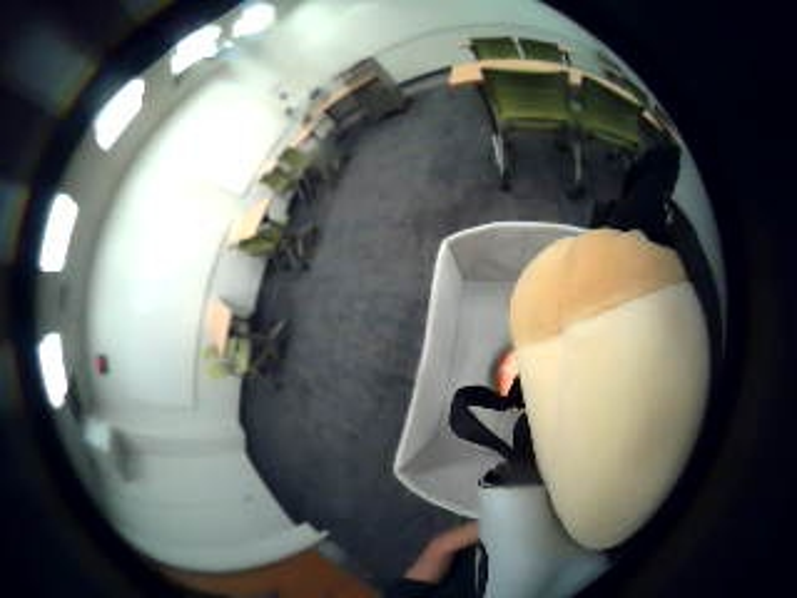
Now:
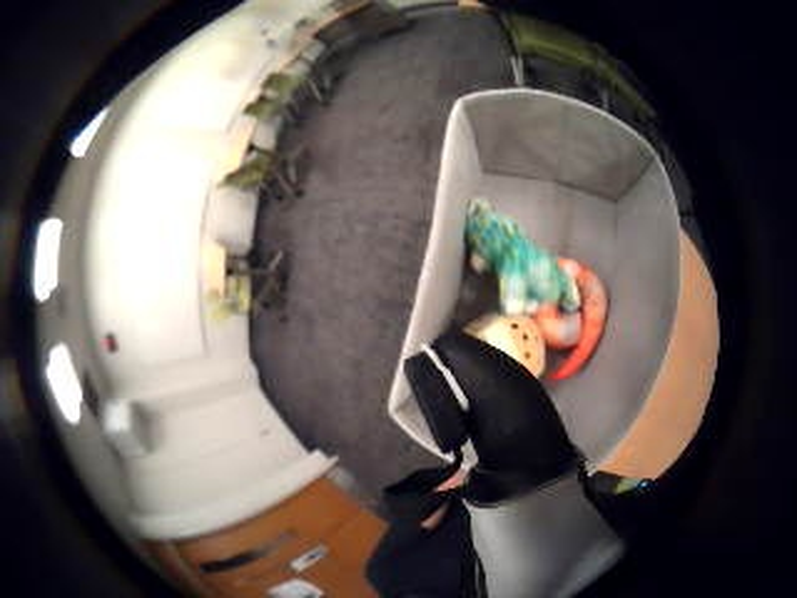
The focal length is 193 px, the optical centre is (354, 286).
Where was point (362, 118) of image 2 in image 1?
[366, 202]
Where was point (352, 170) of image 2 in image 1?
[355, 250]
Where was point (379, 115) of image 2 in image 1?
[381, 201]
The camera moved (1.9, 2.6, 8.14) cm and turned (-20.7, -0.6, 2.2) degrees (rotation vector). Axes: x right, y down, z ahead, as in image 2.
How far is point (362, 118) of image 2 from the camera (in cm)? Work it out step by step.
Match in image 1: (366, 202)
Lens distortion: too large to triangulate
Estimated depth ~ 126.4 cm
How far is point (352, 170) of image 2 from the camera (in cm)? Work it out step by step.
Match in image 1: (355, 250)
Lens distortion: too large to triangulate
Estimated depth ~ 134.2 cm
